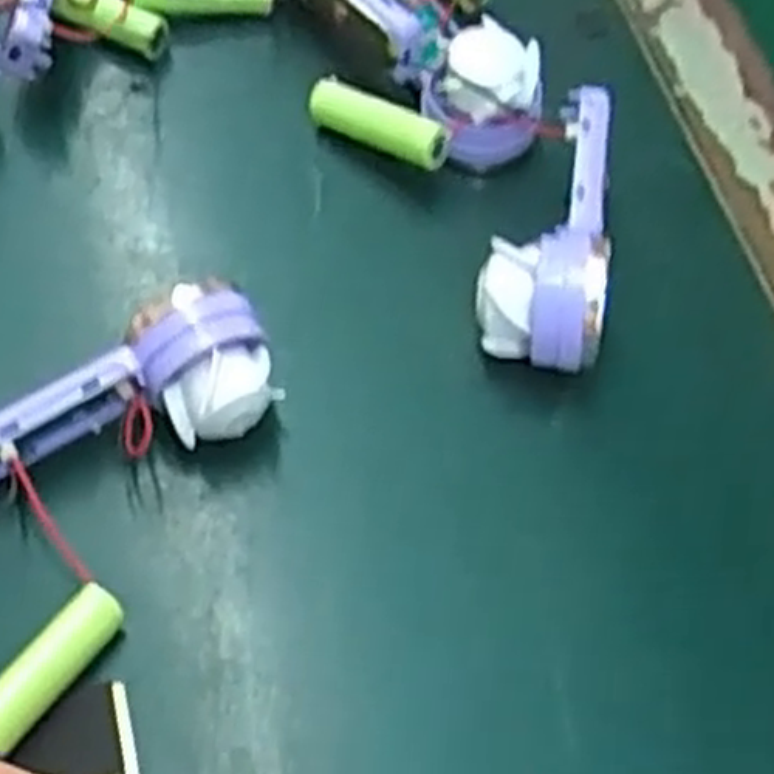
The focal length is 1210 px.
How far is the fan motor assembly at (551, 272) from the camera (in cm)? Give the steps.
Edge pixels: (580, 87), (553, 373)
Physical size ≈ 9.0 cm
Size in pixels = √((580 - 553)² + (373 - 87)²) = 287 px
Depth = focal length · physical size / size in pixels = 1210 · 9.0 / 287 = 37.9 cm
